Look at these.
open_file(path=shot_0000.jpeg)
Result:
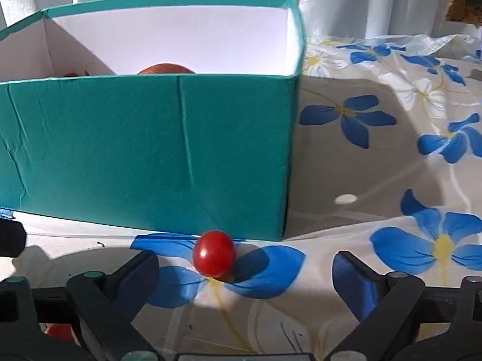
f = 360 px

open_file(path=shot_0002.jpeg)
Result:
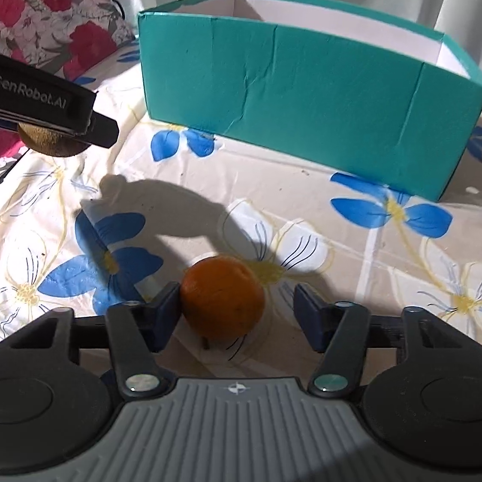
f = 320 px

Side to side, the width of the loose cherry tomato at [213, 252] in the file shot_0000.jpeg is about 2.5 cm.
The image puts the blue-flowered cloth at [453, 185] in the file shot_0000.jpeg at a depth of 25.9 cm.
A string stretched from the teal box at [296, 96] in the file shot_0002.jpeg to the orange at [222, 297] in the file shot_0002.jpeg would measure 16.8 cm.
